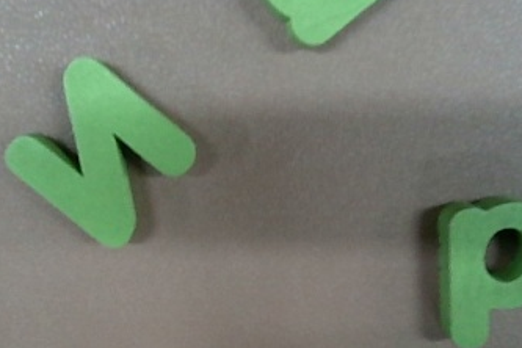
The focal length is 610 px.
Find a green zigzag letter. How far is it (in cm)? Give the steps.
Position in the image: (107, 108)
Endpoints: (55, 206), (143, 100)
Apparent size = sqrt((143 - 55)^2 + (206 - 100)^2) = 138 px
True size ≈ 2.9 cm
Distance = focal length * true size / apparent size = 610 * 2.9 / 138 = 12.8 cm
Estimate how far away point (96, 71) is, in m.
0.122
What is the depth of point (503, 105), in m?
0.131
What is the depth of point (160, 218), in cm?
13.8
